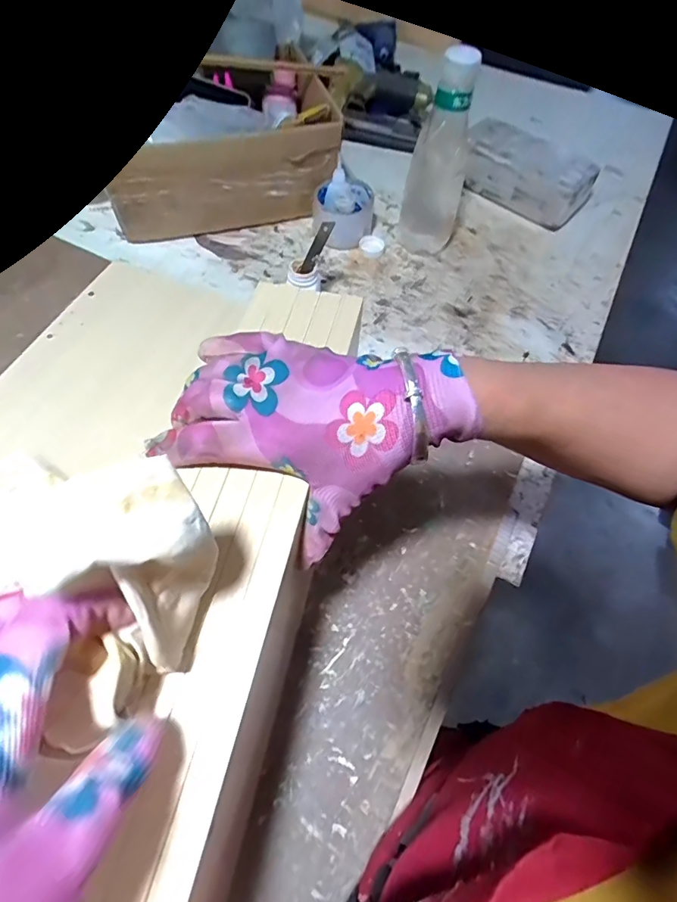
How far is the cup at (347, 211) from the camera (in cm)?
67.0
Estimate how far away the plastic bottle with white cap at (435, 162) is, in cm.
58.4
